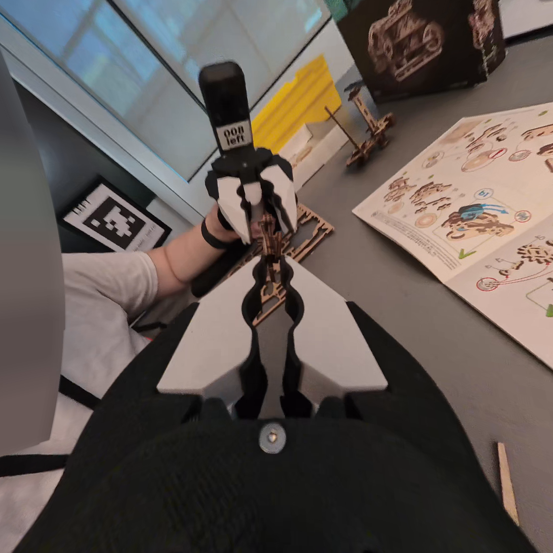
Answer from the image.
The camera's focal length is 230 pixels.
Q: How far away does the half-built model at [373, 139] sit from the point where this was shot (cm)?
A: The camera is 30.6 centimetres from the half-built model at [373, 139].
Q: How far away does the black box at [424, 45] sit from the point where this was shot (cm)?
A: The camera is 26.6 centimetres from the black box at [424, 45].
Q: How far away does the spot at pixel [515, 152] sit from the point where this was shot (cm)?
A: The camera is 16.4 centimetres from the spot at pixel [515, 152].
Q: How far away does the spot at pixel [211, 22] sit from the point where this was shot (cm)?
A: The camera is 214.1 centimetres from the spot at pixel [211, 22].
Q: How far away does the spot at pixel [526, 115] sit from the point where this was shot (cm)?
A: The camera is 17.9 centimetres from the spot at pixel [526, 115].
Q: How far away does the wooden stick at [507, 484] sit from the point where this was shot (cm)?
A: The camera is 9.7 centimetres from the wooden stick at [507, 484].
